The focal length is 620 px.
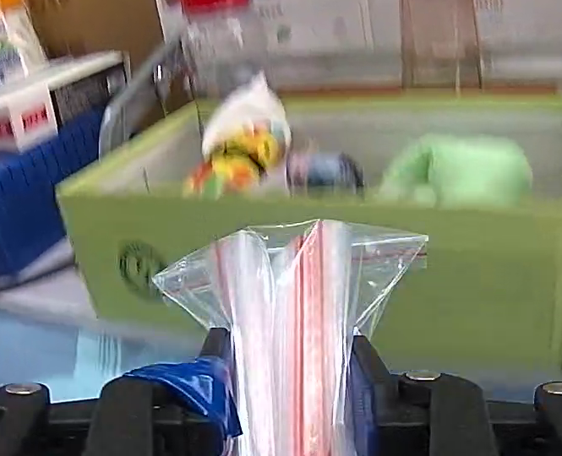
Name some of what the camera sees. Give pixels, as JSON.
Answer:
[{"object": "clear zip bag", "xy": [290, 316]}]

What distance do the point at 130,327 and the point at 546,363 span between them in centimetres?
24.0

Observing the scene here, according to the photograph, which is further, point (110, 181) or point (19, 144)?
point (19, 144)

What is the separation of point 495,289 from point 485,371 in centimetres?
4.8

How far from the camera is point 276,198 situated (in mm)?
286

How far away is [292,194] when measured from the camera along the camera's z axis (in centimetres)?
28.5

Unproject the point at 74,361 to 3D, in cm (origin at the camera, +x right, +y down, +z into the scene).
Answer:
(-12.8, 8.4, 37.3)

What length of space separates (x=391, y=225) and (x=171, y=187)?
0.218 meters

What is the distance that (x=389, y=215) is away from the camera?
0.265m

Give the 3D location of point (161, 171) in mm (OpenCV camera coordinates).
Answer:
(-83, -39, 432)

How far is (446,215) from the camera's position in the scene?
25.3 centimetres

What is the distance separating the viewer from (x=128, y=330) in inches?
14.92

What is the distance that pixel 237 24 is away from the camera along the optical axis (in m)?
0.456

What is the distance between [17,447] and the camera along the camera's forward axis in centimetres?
7.4

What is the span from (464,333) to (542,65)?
25.0 cm

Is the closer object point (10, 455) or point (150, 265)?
point (10, 455)

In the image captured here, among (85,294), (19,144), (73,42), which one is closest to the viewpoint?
(85,294)

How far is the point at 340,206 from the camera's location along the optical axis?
0.898 feet
